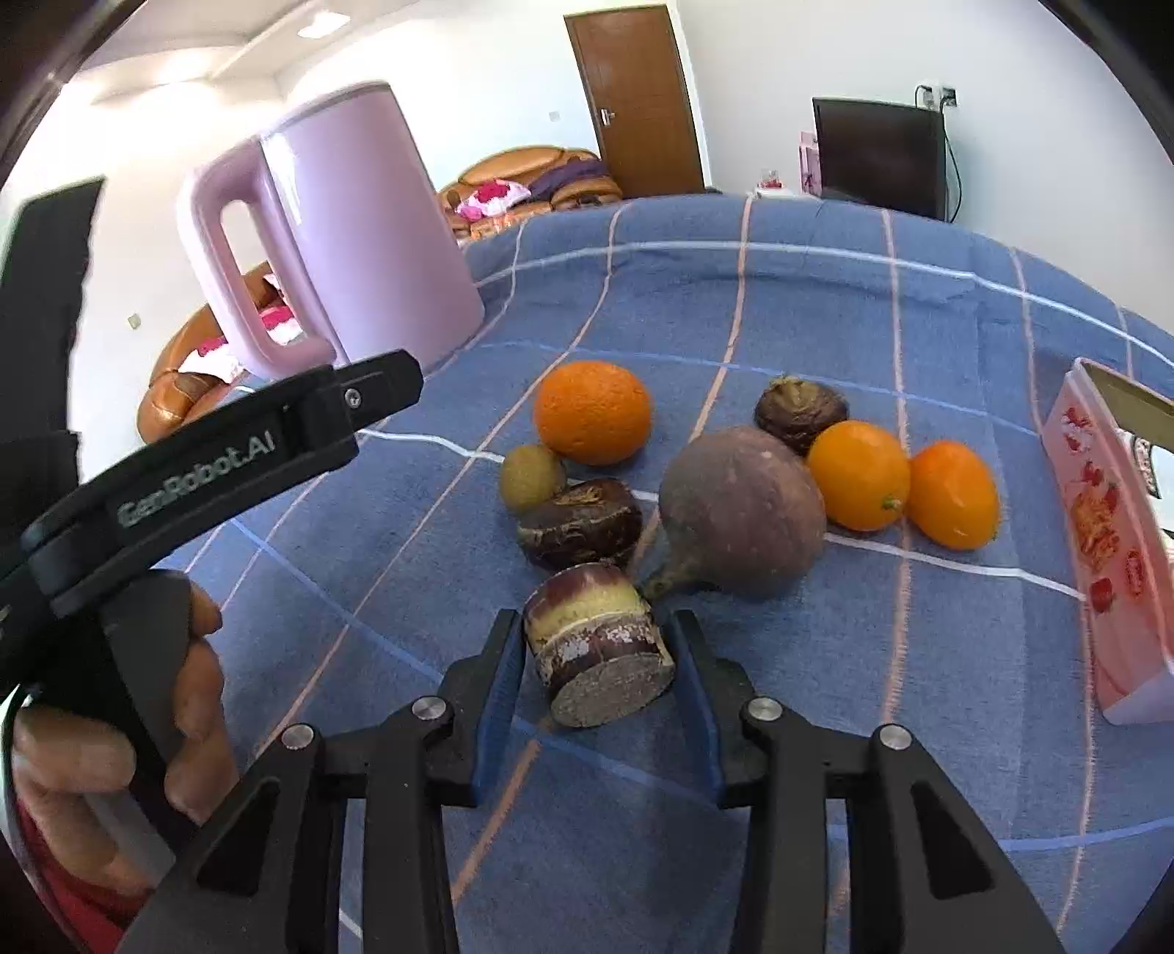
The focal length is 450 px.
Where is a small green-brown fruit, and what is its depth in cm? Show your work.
Location: (533, 478)
Opposite edges: (499, 490), (560, 460)
Size in pixels = sqrt((560 - 499)**2 + (490 - 460)**2) = 68 px
Physical size ~ 2.5 cm
Distance from the camera = focal length * physical size / size in pixels = 450 * 2.5 / 68 = 16.5 cm
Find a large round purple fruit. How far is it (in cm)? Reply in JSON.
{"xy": [742, 511], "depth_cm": 10.6}
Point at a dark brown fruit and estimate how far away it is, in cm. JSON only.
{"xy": [580, 523], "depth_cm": 13.3}
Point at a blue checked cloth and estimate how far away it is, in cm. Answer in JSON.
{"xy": [808, 309], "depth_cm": 20.9}
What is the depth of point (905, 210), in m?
0.97
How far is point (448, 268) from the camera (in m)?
0.28
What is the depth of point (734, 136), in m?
2.34
